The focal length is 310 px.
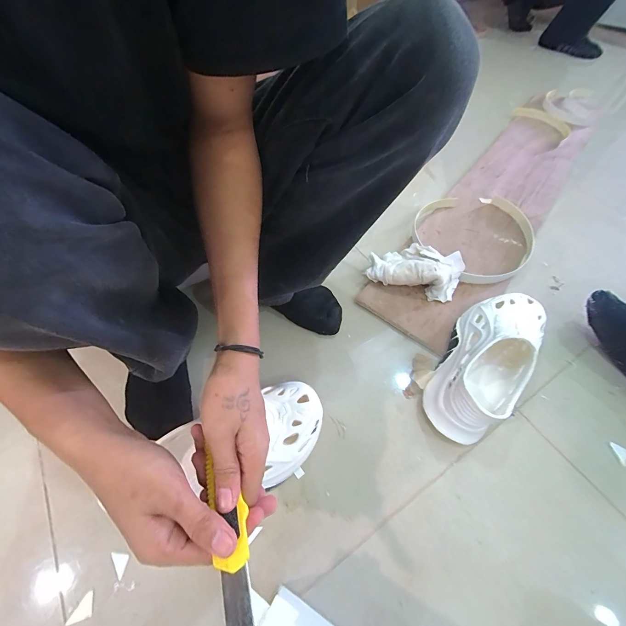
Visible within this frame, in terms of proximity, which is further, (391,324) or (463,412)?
(391,324)

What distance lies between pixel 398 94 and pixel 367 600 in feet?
1.607

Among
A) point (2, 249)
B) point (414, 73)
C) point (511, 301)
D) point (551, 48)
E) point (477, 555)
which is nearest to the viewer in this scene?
point (2, 249)

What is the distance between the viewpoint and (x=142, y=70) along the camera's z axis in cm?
20.3

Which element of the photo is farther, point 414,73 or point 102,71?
point 414,73

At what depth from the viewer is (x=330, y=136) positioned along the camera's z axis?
0.259 metres

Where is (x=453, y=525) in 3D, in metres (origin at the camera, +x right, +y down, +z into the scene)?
(0.174, 0.262, 0.377)

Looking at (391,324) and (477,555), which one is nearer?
(477,555)

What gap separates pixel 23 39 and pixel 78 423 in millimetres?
228

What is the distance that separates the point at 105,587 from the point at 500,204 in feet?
3.032

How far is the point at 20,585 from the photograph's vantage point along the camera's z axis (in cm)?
33.9

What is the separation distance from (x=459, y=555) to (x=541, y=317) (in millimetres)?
349

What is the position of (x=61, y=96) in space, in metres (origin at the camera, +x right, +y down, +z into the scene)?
(-0.145, -0.125, 0.177)

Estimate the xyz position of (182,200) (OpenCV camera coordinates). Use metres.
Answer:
(-0.150, -0.130, 0.354)

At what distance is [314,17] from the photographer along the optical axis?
0.660 ft

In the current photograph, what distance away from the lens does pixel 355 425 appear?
0.442 m

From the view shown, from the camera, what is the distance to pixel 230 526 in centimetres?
22.1

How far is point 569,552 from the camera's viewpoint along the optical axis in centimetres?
36.4

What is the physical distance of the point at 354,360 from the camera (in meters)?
0.503

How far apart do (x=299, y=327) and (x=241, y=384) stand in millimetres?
276

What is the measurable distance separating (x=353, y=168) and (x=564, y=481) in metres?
0.481

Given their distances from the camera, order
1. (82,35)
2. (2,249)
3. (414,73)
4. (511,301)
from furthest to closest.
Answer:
(511,301) → (414,73) → (82,35) → (2,249)

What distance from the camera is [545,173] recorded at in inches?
31.17
